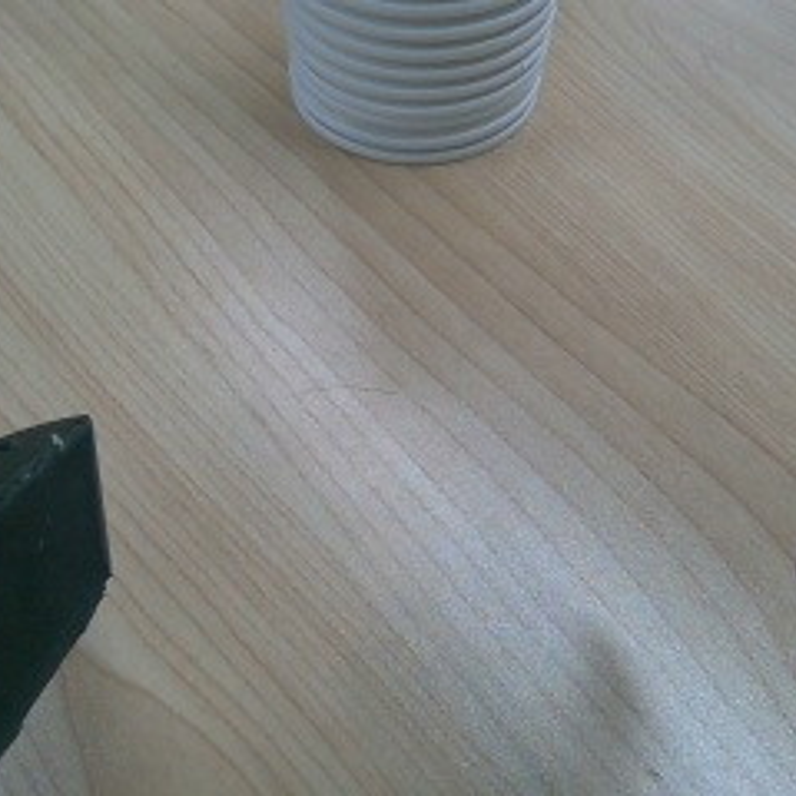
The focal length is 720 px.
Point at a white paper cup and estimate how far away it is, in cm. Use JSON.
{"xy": [416, 74], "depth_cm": 17.3}
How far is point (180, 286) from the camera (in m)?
0.18
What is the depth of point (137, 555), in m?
0.14
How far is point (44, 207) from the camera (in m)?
0.19
